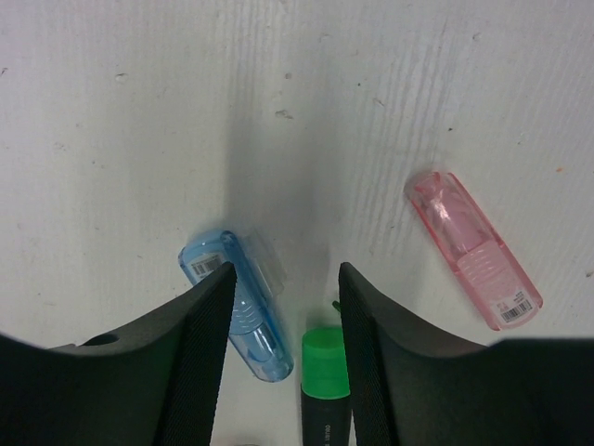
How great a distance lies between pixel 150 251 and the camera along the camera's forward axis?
0.549 ft

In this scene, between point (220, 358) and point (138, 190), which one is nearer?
point (220, 358)

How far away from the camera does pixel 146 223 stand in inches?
6.38

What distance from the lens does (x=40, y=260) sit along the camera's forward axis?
17.0cm

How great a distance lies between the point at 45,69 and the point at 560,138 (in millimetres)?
207

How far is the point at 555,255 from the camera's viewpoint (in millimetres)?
166

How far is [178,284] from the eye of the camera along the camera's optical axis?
0.570ft

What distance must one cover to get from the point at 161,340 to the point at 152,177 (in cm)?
9.9

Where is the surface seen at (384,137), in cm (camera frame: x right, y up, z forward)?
(3.3, 3.6, 14.7)

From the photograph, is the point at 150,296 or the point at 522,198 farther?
the point at 150,296

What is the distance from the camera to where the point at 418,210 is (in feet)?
0.493

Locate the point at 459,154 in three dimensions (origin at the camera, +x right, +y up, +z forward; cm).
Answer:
(6.5, 2.9, 14.9)

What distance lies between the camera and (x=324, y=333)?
0.176m

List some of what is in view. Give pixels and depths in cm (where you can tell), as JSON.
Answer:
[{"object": "pink marker", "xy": [473, 251], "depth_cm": 15.4}, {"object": "black highlighter", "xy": [325, 360], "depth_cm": 16.9}, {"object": "pastel blue marker", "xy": [237, 316]}]

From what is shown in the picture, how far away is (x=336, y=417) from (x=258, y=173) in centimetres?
12.9

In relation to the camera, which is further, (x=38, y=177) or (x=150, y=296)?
(x=150, y=296)

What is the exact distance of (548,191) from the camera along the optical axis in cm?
15.5

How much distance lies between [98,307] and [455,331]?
17.9cm
